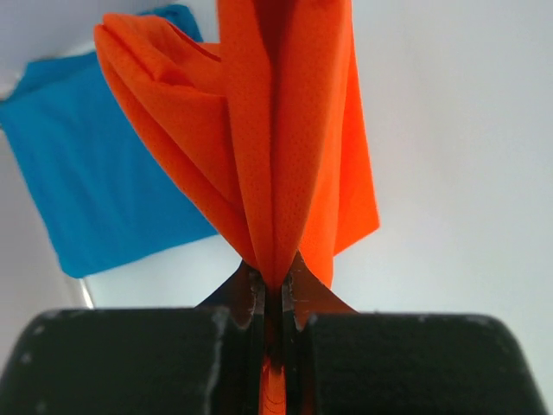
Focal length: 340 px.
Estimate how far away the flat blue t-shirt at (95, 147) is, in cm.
35.6
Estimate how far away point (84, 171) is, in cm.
36.2
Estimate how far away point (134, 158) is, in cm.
34.9
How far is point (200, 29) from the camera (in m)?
0.32
